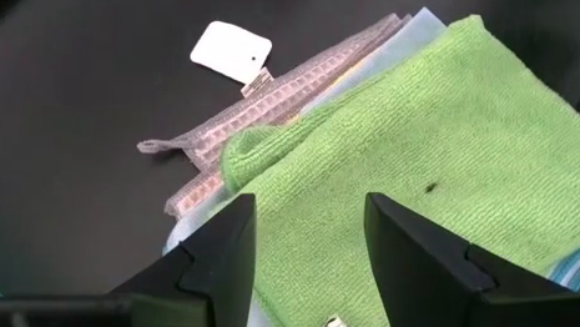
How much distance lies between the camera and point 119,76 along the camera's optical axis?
0.271 m

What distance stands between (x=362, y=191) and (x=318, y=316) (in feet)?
0.216

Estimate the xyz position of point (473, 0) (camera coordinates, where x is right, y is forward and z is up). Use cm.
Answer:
(14.3, 31.2, 12.7)

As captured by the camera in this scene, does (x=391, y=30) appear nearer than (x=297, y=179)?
No

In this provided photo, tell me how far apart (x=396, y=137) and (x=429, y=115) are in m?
0.024

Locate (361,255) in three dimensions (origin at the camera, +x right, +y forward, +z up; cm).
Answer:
(3.6, 21.0, -4.7)

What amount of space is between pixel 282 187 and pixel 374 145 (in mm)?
55

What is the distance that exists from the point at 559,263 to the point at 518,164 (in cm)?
6.4

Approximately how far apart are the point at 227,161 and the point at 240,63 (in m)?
0.103

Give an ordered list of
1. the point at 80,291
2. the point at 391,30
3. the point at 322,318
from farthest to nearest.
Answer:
the point at 391,30, the point at 80,291, the point at 322,318

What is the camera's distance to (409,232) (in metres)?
0.081

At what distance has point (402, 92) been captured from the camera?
21.8cm

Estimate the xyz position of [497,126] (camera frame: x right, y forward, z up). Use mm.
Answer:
(117, 232, 21)

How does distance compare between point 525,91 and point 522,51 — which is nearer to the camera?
point 525,91

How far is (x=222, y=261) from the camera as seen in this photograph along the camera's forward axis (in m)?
0.068

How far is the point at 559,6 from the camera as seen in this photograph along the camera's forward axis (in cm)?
31.9

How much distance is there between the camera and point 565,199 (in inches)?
8.73

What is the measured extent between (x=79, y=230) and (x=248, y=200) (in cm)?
18.9

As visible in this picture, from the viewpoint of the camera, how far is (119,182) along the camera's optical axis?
0.254 m

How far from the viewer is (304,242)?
20.6 cm

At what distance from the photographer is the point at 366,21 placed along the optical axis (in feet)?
0.982

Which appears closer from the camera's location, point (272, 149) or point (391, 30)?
point (272, 149)

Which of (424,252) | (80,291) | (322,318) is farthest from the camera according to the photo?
(80,291)
